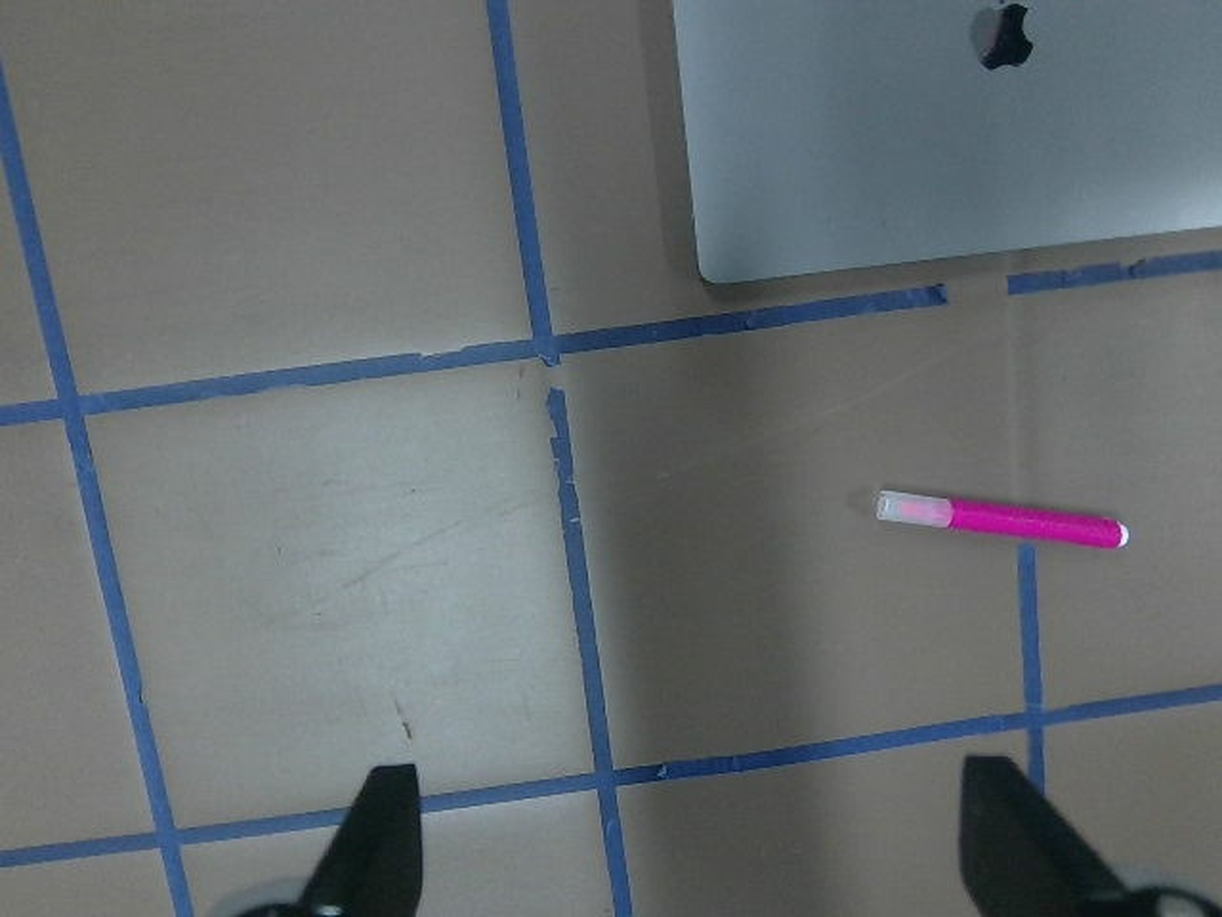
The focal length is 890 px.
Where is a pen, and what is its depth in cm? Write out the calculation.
Position in the image: (999, 516)
Edges: (875, 504), (1127, 535)
Size in pixels = √((1127 - 875)² + (535 - 504)²) = 254 px
Real size ≈ 13.8 cm
Depth = focal length · real size / size in pixels = 890 · 13.8 / 254 = 48.4 cm
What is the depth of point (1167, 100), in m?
0.43
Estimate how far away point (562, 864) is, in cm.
49.7
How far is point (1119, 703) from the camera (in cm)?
49.5
